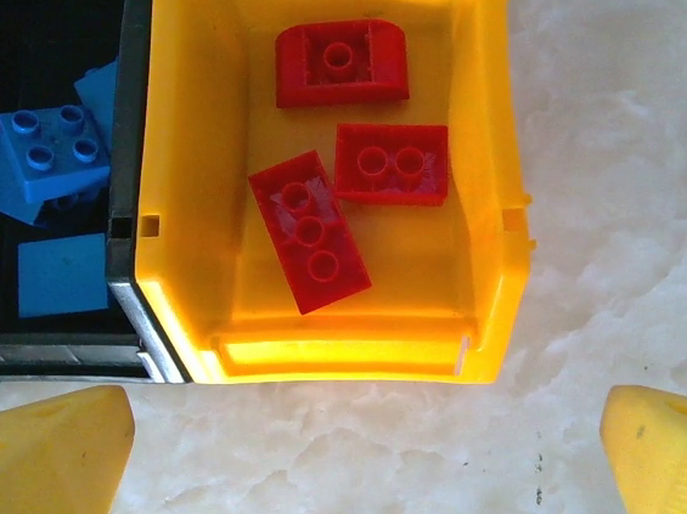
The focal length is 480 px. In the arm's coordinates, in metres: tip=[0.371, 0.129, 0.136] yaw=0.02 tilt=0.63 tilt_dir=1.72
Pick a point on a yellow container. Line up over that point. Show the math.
Yellow container: pixel (493, 175)
Spot straight below the gripper: (387, 363)
Gap right in the image ≈ 0.035 m
Gap up in the image ≈ 0.061 m
Image right, in the arm's axes = (cos(yaw), sin(yaw)) = (cos(0.02), sin(0.02)) = (1.000, 0.020)
Image up, in the arm's axes = (-sin(yaw), cos(yaw)) = (-0.020, 1.000)
Move = gap right × image right + gap up × image up = 0.035 × (1.000, 0.020) + 0.061 × (-0.020, 1.000) = (0.034, 0.062) m
New position = tip + move = (0.371, 0.129) + (0.034, 0.062) = (0.405, 0.191) m
Distance to move = √(0.034² + 0.062²) = 0.071 m
Lined up before moving (within 0.02 m)? 0.071 ≥ 0.02, so no
